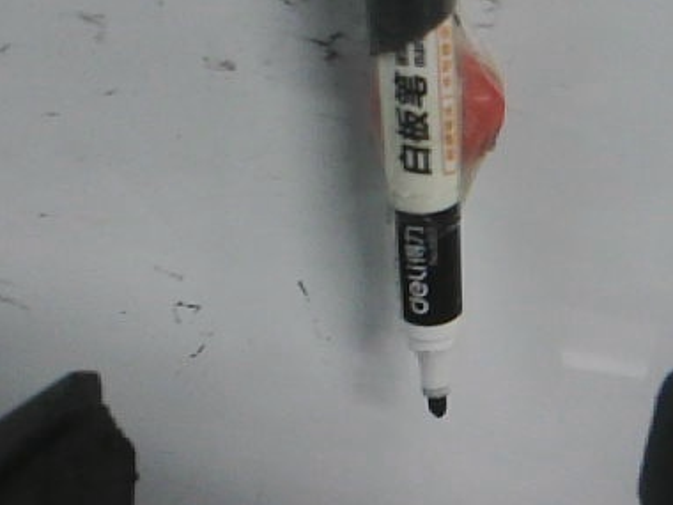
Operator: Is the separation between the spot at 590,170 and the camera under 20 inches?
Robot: yes
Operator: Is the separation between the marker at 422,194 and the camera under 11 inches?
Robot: yes
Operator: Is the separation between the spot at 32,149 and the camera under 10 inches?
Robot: yes
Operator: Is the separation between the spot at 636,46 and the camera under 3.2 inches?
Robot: no
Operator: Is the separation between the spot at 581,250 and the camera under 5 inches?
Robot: no
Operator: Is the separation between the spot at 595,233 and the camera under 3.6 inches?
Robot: no
